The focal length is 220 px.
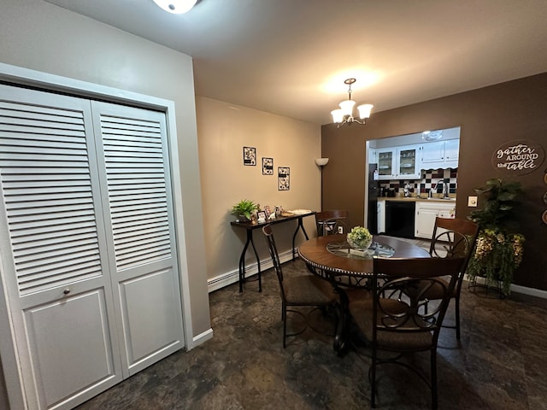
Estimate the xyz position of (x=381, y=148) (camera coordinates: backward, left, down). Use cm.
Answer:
(-535, -263, -138)

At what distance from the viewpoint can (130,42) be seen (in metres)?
1.50

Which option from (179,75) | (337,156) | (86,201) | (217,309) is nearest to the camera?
(86,201)

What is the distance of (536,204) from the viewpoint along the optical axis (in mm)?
2471

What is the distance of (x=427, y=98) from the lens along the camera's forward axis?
2979 mm

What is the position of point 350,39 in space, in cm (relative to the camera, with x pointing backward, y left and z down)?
(-164, -58, -124)

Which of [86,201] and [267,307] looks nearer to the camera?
[86,201]

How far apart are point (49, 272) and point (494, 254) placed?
391cm

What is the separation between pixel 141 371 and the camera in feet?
5.44

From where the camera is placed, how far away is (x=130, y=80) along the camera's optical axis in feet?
4.94

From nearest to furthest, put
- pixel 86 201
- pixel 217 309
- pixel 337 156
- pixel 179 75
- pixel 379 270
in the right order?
pixel 379 270, pixel 86 201, pixel 179 75, pixel 217 309, pixel 337 156

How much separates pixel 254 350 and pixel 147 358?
32.3 inches

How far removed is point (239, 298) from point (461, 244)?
9.94 ft

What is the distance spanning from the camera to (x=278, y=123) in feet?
11.6

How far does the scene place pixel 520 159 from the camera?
2.52m

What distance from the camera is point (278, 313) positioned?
7.67 feet

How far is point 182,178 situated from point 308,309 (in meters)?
1.87

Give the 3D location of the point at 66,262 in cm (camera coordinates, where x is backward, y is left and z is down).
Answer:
(-133, 126, 35)

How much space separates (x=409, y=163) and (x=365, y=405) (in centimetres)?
498

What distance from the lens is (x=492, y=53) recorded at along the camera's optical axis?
189cm

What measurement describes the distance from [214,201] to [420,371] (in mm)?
2551

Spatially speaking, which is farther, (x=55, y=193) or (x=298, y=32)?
(x=298, y=32)

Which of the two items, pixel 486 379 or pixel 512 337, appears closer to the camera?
pixel 486 379
